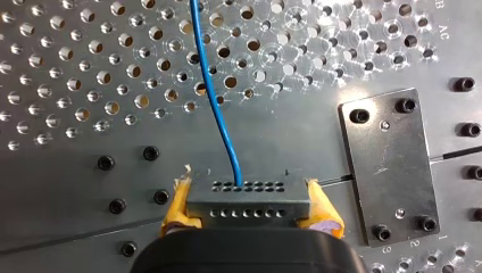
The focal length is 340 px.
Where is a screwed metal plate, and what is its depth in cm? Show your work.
Pixel: (385, 139)
Endpoints: (378, 96), (404, 239)
Size in pixels = sqrt((404 - 378)^2 + (239 - 96)^2) = 145 px
Real size: about 9.9 cm
Depth = focal length * real size / size in pixels = 340 * 9.9 / 145 = 23.2 cm
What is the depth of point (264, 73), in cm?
22.6
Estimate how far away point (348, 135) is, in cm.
22.6
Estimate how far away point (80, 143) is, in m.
0.23
